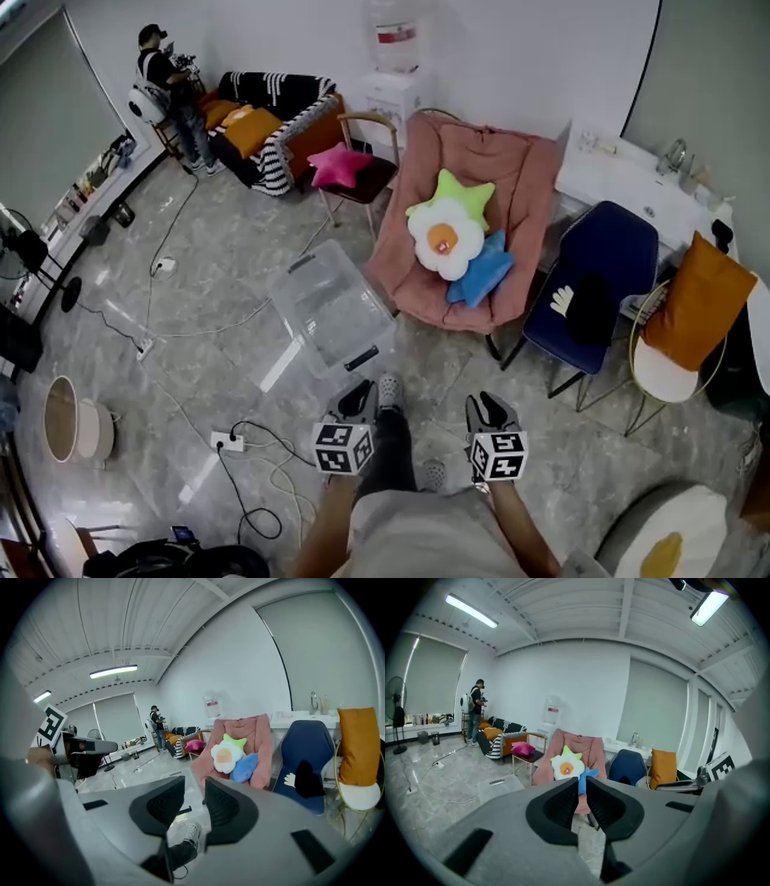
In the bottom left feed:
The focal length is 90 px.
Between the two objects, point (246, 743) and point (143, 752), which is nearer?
point (246, 743)

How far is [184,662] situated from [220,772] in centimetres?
248.9

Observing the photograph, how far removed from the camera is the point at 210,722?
158.3cm

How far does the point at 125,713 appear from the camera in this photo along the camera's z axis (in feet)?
10.06

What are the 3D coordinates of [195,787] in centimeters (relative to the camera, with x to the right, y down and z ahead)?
(-0.1, 60.9, 90.6)

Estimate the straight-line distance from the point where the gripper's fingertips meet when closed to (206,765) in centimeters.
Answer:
73.3

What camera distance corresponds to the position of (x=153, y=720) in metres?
2.65

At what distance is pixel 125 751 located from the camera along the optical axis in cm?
295.1

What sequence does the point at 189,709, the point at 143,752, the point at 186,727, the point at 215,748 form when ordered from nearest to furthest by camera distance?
1. the point at 215,748
2. the point at 189,709
3. the point at 186,727
4. the point at 143,752

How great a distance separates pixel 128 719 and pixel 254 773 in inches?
163.76

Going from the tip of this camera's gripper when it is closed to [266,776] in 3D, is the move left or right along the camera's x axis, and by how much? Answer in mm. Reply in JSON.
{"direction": "right", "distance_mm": 421}

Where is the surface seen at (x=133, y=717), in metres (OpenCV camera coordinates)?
(-2.578, -0.619, 3.276)

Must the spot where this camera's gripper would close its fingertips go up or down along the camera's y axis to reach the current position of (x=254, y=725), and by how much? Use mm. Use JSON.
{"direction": "up", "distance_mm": 124}

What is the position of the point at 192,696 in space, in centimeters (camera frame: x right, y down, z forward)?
(-9.0, -87.3, 213.9)

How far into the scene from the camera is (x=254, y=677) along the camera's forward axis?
1.01 m

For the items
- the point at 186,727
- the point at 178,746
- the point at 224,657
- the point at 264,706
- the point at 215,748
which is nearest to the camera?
the point at 215,748

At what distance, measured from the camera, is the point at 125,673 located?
86.55 inches

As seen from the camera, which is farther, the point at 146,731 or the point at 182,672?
the point at 146,731

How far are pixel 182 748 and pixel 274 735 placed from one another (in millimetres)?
1642

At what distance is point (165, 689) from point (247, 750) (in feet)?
10.97

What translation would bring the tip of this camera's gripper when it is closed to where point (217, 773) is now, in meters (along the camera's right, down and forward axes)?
(0.205, 0.324, 0.675)

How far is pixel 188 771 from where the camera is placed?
1.21m

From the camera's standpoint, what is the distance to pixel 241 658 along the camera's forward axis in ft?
3.35

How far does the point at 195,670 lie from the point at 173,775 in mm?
2069

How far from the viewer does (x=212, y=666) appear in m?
1.45

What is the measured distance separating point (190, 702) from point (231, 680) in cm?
124.0

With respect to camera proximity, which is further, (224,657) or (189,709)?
(189,709)
